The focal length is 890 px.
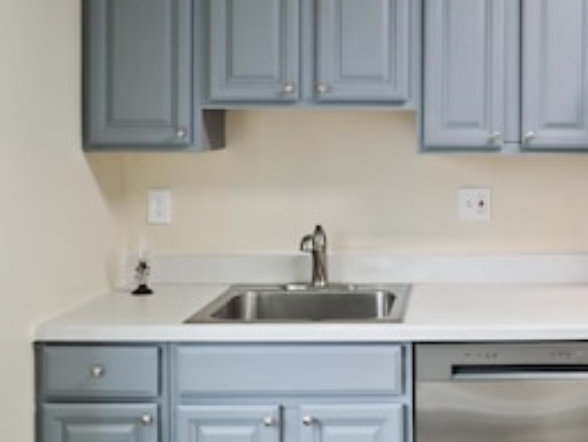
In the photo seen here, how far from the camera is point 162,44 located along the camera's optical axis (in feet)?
9.49

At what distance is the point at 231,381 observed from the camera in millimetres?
2613

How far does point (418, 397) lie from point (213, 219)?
1.08 m

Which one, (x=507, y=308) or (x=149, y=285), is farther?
(x=149, y=285)

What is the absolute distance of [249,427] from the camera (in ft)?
8.57

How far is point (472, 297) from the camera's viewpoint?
2.85m

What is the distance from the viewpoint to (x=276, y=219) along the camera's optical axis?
321 cm

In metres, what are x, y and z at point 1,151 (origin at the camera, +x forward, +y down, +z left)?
(2.44, -0.19, 0.74)

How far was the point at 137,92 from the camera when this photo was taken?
2.92 m

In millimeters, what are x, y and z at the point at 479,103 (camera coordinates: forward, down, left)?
(2776, -374, -592)

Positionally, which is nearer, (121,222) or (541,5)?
(541,5)

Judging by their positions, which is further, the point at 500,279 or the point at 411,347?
the point at 500,279

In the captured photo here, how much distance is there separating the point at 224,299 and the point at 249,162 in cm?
52

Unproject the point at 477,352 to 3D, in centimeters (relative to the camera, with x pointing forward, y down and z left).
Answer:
(249, 37, -52)

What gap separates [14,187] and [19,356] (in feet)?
1.49

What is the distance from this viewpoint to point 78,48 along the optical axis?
115 inches

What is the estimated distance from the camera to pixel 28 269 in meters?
2.62

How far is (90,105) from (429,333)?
1.30 m

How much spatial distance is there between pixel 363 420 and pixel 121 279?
3.64 ft

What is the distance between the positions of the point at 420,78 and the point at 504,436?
1114 mm

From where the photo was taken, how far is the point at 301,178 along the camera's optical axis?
3.19m
